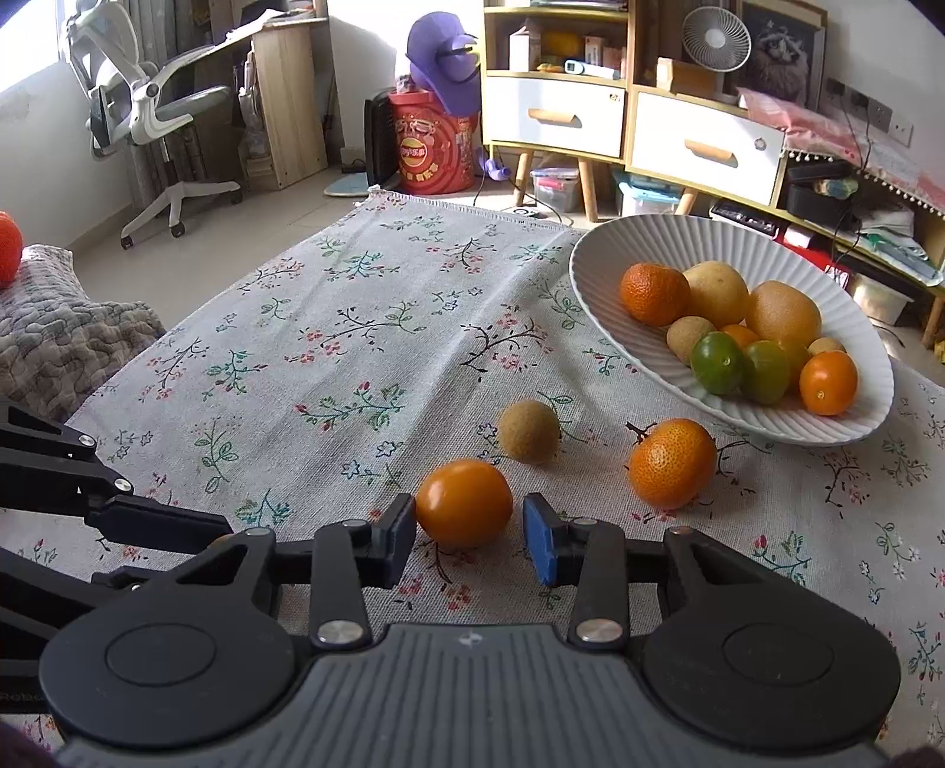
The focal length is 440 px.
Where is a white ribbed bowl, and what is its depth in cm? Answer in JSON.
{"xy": [597, 249], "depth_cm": 24.6}
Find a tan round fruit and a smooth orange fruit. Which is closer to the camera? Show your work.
Tan round fruit: pixel (527, 430), depth ≈ 17.5 cm
Smooth orange fruit: pixel (464, 503), depth ≈ 14.7 cm
Depths: 14.7 < 17.5
Answer: smooth orange fruit
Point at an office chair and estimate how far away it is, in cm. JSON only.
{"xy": [148, 119], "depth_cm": 92.3}
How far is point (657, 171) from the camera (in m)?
0.887
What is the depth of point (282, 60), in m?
1.181
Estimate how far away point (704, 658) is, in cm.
4.4
